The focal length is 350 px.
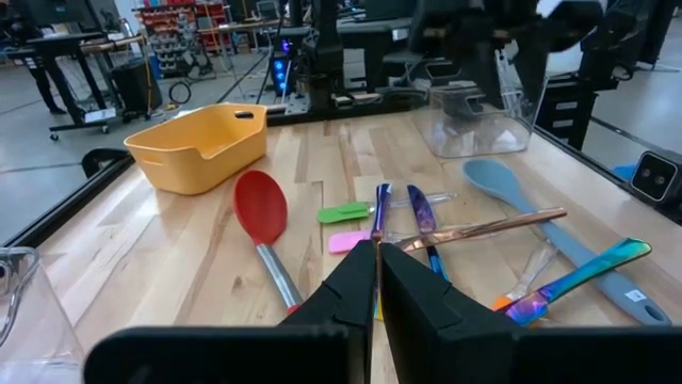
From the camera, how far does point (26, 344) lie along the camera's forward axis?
0.822 feet

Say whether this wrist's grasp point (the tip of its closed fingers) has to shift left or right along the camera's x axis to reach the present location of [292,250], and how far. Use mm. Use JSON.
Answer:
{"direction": "left", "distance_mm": 63}

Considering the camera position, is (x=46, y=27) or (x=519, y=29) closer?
(x=519, y=29)

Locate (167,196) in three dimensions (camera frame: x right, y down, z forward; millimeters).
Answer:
(-219, 2, 428)

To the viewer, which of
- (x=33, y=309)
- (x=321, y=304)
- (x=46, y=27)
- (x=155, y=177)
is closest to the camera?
(x=321, y=304)

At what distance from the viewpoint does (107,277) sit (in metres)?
0.32

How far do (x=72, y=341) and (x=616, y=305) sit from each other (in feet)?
1.36

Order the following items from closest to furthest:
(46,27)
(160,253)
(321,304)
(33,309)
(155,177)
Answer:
(321,304)
(33,309)
(160,253)
(155,177)
(46,27)

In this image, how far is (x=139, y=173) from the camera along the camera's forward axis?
1.632 ft

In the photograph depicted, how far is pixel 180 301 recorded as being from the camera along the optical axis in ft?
0.94

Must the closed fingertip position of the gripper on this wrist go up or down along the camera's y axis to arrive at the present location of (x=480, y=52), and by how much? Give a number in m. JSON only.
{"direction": "up", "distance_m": 0.157}

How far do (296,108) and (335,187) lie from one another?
338mm

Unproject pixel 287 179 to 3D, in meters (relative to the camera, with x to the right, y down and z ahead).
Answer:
(-0.080, -0.022, 0.487)

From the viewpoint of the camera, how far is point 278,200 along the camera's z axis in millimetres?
393

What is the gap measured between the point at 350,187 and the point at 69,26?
368.9 cm

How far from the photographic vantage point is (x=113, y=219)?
404 millimetres

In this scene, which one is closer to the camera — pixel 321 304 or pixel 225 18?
pixel 321 304

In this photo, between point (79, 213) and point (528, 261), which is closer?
point (528, 261)

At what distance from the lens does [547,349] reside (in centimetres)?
3.5

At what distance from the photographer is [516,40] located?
324 millimetres

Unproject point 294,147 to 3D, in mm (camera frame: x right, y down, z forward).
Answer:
(-82, -78, 572)

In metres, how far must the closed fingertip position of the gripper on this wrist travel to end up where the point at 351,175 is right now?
0.36

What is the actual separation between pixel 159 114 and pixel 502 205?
11.468 feet

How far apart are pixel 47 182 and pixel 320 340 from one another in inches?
118.05

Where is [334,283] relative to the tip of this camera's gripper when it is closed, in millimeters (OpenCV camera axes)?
(-12, 0, -33)

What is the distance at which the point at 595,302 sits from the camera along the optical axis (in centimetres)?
25.8

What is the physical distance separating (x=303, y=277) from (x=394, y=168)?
0.746 ft
